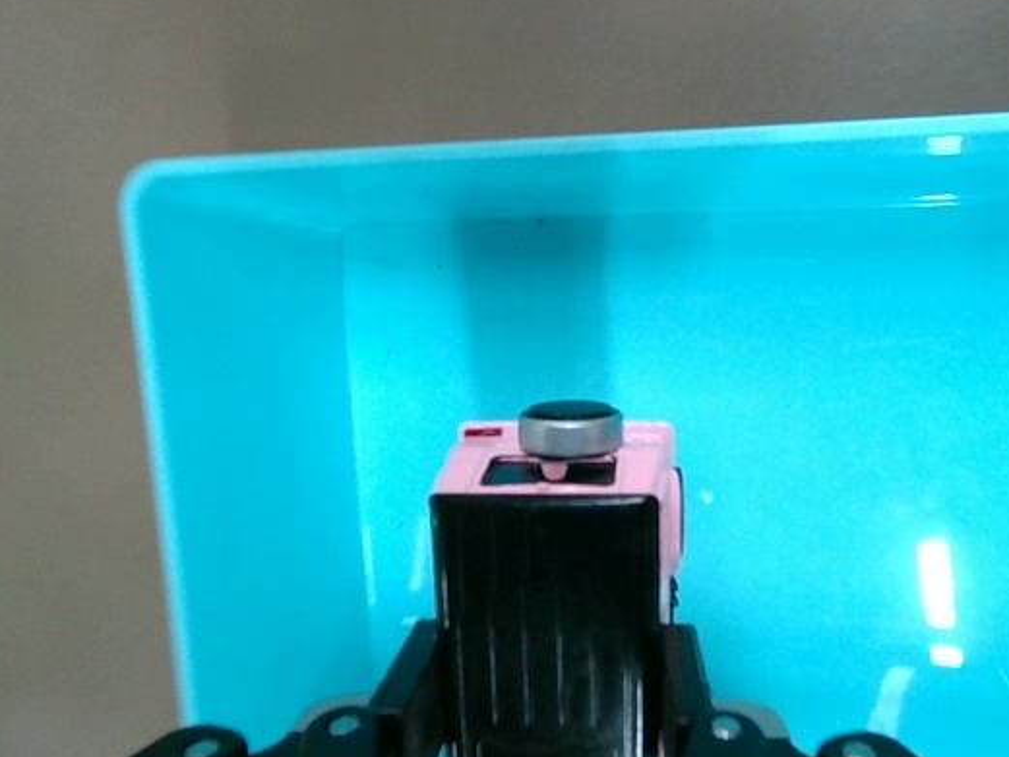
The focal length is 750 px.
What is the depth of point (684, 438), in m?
0.289
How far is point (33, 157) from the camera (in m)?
0.322
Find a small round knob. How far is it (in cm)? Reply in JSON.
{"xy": [568, 428], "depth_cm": 15.2}
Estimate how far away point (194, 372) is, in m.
0.219
